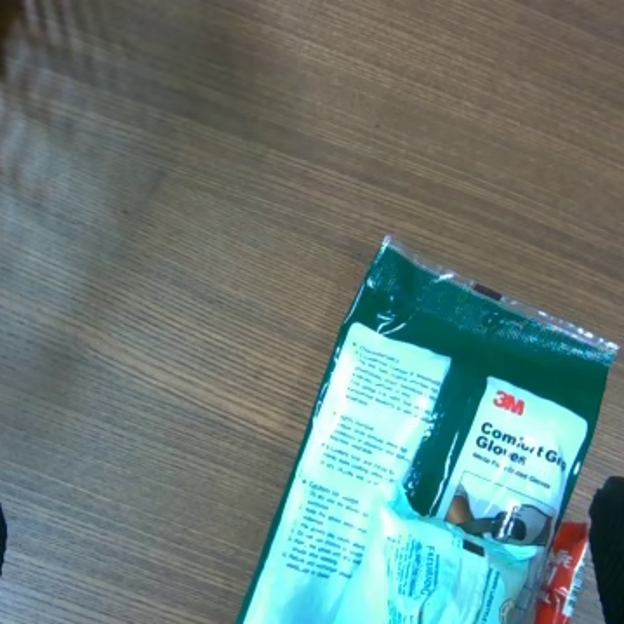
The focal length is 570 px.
How much lateral travel brings the tool tip in line with the red packet?
Right by 4.6 inches.

Determine the axial distance between the fingertips and the red packet.
4.0 inches.

Please say distance from gripper finger tip until the glove package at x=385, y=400.
6.9 inches.

need the TCP aimed at the red packet, camera frame up or down?
Down.

